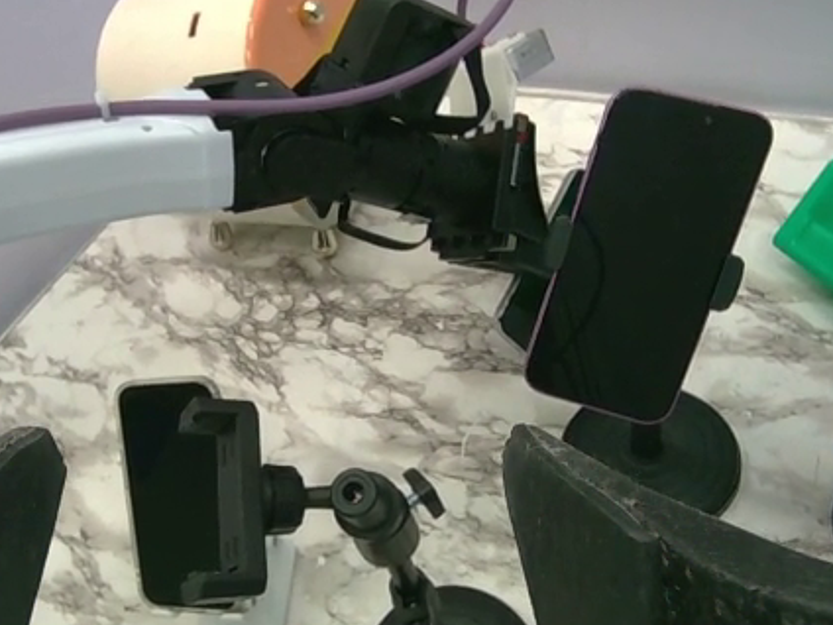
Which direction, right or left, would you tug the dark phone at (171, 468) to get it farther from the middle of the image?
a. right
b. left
b
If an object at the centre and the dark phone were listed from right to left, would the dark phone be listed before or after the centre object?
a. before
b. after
b
